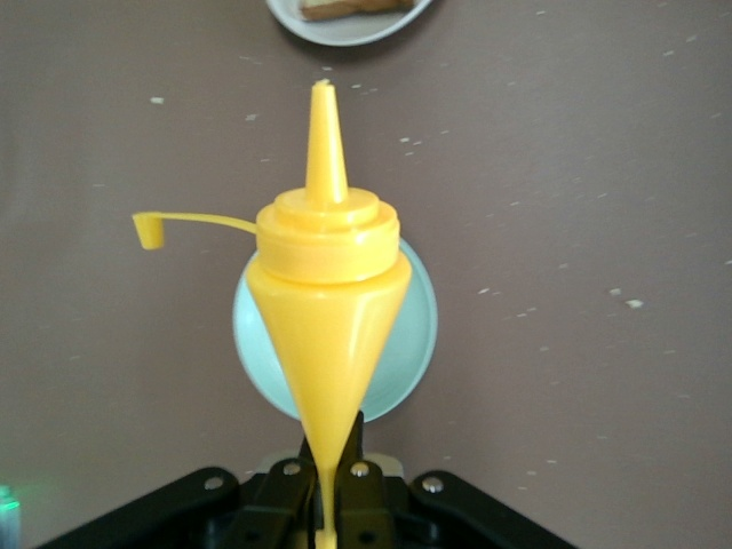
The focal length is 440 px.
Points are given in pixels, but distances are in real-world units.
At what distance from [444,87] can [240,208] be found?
0.239 metres

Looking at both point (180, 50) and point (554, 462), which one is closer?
point (554, 462)

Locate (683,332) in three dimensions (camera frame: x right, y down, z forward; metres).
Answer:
(0.255, 0.045, 0.356)

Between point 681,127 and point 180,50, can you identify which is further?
point 180,50

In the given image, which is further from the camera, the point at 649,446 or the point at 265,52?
the point at 265,52

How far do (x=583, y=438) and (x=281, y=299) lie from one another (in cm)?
35.5

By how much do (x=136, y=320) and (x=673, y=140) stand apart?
21.97 inches

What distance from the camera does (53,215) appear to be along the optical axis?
537 millimetres

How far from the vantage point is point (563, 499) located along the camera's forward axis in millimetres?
377

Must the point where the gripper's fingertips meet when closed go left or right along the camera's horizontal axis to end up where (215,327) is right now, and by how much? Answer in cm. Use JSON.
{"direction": "left", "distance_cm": 15.4}

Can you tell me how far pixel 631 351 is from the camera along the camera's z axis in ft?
1.199

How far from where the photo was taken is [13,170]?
55.6cm

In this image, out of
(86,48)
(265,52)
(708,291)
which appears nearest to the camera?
(708,291)

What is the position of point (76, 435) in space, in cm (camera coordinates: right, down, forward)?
(-34.8, 18.9, 52.1)

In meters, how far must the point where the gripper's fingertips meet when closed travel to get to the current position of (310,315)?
0.070

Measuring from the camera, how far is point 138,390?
49.8 cm

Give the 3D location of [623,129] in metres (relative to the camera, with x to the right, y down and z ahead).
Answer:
(0.216, -0.124, 0.371)

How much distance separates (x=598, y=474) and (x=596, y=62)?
1.154 ft

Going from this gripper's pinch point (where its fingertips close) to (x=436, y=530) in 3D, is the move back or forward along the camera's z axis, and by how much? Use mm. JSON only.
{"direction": "back", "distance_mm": 62}

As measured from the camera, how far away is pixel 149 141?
1.649 feet

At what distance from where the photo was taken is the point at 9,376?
551 millimetres

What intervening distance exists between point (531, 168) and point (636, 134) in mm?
87

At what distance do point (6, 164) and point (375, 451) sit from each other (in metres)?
0.579

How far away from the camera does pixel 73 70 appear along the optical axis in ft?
1.754

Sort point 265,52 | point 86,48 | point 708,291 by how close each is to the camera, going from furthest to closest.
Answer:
point 86,48 → point 265,52 → point 708,291

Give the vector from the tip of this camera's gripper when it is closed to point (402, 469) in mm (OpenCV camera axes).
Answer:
(40, 110, 223)

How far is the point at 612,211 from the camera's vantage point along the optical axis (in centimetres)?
37.2
